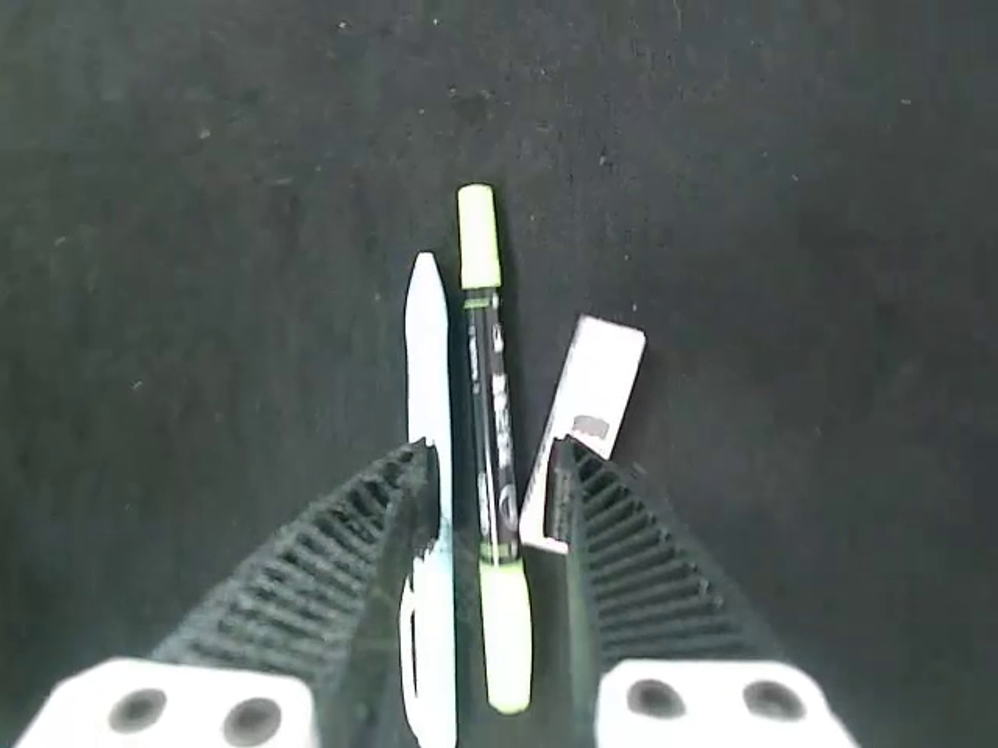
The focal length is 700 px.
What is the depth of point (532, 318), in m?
0.197
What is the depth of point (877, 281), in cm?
19.5
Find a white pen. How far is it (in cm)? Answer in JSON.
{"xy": [428, 596], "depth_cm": 18.9}
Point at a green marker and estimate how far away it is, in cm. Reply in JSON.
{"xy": [501, 564], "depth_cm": 19.0}
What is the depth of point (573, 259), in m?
0.196
